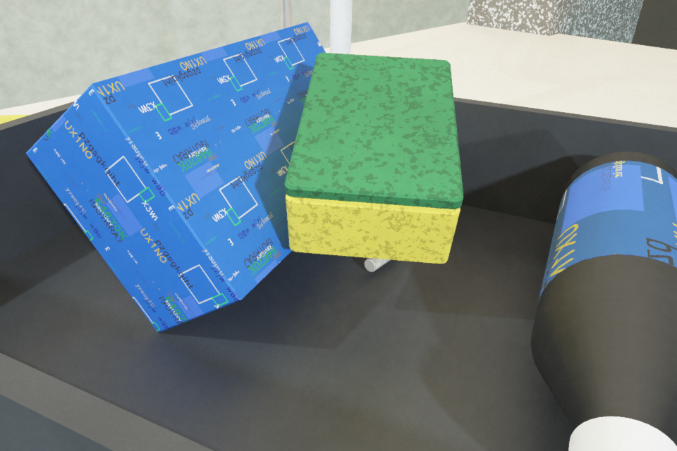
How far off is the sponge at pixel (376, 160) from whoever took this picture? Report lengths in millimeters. approx. 216 mm
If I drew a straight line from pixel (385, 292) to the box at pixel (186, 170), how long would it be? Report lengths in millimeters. approx. 123 mm
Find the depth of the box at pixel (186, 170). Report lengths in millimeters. approx. 215 mm
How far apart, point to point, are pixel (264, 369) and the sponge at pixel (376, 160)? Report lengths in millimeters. approx. 103 mm
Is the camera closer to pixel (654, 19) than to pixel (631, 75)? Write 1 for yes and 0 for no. 0
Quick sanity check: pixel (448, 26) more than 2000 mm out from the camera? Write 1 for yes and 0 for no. 0
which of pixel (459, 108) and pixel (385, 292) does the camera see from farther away pixel (459, 108)
